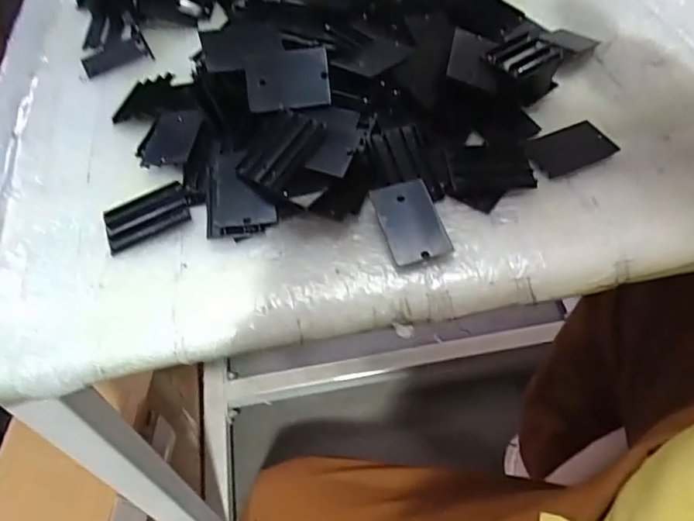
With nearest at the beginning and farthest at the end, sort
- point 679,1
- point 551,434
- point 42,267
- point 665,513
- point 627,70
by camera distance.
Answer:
point 665,513 → point 42,267 → point 627,70 → point 679,1 → point 551,434

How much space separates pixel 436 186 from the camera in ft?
1.178

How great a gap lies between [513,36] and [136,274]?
1.024 feet

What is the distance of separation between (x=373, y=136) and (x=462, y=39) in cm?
10.4

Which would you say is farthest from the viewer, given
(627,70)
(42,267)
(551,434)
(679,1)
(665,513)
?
(551,434)

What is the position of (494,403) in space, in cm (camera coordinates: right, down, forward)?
(28.1, 27.2, 105.0)

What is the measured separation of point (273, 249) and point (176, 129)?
12.2 centimetres

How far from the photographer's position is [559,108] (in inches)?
15.78

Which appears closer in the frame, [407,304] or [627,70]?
[407,304]

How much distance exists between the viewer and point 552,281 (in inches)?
12.68

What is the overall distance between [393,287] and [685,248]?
177 mm

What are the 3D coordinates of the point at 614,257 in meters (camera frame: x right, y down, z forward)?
(0.159, -0.002, 0.327)

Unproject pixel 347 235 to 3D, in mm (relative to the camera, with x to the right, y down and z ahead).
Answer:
(0, -16, 344)

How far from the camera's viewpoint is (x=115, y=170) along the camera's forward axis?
0.388 meters

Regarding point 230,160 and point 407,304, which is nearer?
point 407,304

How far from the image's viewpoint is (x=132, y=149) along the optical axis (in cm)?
39.7

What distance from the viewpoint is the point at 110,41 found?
1.601ft

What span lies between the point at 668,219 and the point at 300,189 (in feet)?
0.744

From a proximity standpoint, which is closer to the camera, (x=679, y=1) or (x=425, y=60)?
(x=425, y=60)

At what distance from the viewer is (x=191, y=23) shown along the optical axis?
0.495 metres

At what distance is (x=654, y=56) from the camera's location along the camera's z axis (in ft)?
1.442

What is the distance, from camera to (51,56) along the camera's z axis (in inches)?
19.13

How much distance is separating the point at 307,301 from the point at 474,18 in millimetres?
245
